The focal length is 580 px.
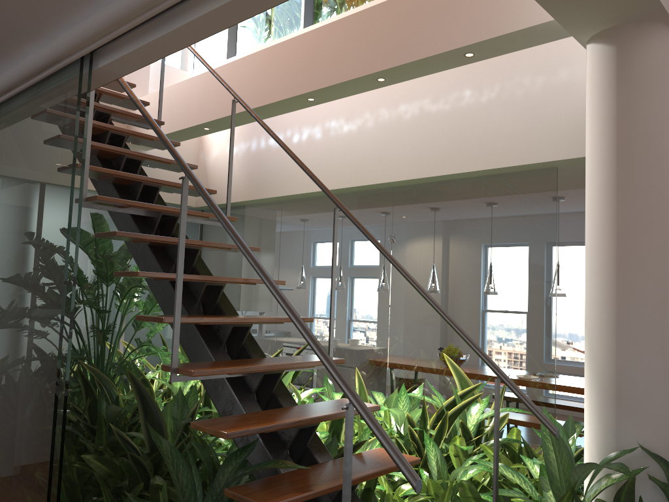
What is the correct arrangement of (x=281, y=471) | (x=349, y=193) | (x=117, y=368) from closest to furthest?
(x=281, y=471)
(x=117, y=368)
(x=349, y=193)

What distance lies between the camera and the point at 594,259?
7.63ft

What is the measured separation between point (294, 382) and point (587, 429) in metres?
2.79

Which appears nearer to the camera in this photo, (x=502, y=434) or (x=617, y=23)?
(x=617, y=23)

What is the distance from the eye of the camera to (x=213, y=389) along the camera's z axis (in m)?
2.25

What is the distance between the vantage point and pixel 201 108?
437 cm

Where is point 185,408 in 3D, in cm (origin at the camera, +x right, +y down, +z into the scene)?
(-74, 78, 289)

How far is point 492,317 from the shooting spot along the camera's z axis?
362 cm

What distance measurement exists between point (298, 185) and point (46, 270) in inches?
106

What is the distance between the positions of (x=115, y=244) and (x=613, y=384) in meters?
4.24

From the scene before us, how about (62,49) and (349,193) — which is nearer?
(62,49)

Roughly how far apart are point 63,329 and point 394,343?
2.46 metres

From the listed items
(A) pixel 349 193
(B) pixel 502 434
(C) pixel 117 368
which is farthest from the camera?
(A) pixel 349 193

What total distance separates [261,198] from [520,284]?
240 centimetres

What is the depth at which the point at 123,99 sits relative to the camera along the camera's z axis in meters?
3.69

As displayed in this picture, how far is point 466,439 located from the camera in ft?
9.69

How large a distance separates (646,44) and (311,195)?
9.34 ft

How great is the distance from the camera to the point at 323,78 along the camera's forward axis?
3.51m

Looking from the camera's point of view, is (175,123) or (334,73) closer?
(334,73)

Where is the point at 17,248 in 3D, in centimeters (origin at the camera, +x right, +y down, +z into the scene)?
(-132, -1, 241)

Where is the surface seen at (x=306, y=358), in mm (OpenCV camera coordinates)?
(-117, 454, 2447)

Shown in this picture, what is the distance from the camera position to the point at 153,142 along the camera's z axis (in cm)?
346

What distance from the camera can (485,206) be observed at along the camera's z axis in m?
3.72
